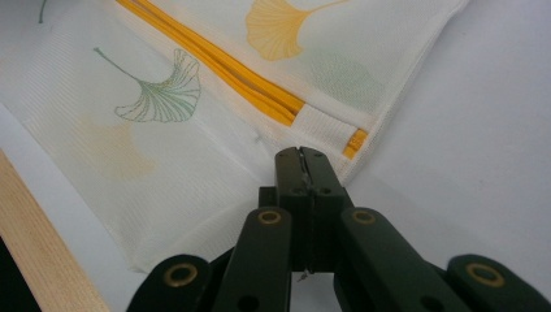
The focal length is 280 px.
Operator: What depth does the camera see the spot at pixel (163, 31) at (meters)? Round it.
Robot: 0.16
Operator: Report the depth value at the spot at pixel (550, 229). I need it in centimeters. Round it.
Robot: 10
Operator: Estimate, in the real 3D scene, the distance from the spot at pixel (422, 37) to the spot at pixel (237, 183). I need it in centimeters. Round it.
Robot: 11
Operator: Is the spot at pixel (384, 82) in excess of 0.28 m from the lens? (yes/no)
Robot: No
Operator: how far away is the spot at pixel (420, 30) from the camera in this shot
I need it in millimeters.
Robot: 133
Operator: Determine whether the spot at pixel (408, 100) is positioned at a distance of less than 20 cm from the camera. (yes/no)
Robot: Yes
